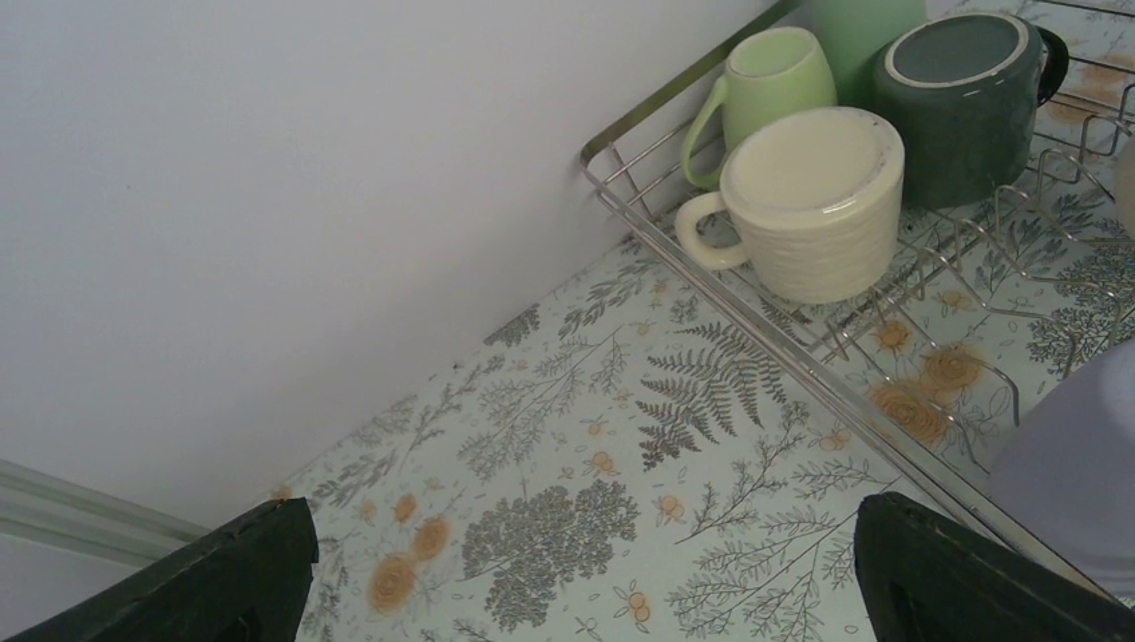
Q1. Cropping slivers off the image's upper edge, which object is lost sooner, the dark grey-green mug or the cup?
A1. The dark grey-green mug

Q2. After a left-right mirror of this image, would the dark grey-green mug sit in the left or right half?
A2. Left

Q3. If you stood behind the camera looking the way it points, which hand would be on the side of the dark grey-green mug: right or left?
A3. Right

